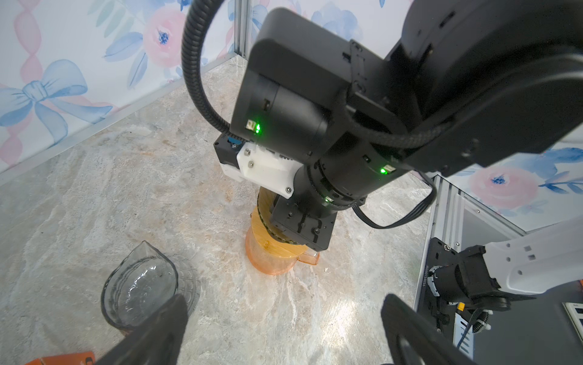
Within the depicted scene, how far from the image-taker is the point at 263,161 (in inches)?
8.34

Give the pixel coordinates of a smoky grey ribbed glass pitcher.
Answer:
(139, 284)

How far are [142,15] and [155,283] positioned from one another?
18.94 inches

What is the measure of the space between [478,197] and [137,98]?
0.95 metres

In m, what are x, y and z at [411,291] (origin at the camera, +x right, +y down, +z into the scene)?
(0.258, 0.201, 0.420)

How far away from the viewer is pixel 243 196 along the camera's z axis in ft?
1.40

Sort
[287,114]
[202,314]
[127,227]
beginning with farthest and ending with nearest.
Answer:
[127,227], [202,314], [287,114]

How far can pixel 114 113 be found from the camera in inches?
17.77

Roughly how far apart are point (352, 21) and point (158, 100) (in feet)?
1.63

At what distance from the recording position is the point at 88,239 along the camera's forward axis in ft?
1.07

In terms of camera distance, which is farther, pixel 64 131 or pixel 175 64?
pixel 175 64

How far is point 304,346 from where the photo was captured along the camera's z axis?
1.086 feet

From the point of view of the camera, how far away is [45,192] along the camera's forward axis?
34.2 centimetres

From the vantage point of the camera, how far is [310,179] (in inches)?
7.19

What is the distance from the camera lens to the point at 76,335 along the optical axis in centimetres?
27.3

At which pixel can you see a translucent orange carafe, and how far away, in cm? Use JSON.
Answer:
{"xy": [271, 264], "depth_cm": 33.0}

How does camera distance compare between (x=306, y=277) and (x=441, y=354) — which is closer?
(x=441, y=354)

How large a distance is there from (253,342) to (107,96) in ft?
1.77

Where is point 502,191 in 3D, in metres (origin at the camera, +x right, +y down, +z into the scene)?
(0.579, 0.011, 0.546)
